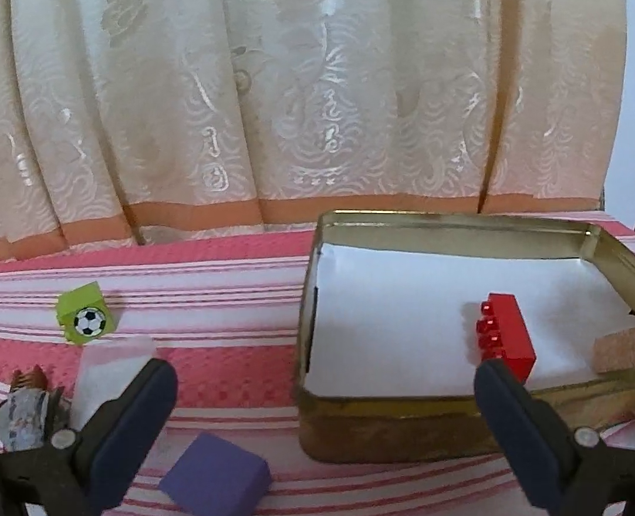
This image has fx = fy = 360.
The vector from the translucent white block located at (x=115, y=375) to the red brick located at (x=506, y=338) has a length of 227 mm.
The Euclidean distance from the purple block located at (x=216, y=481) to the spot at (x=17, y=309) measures 290 mm.
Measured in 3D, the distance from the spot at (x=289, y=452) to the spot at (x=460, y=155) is 356 mm.
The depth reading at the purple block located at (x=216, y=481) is 131 mm.
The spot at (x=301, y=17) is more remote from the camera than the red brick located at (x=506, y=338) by 102 mm.
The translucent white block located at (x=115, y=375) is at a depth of 177 mm.
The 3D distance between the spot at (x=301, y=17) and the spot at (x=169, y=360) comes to 313 mm.
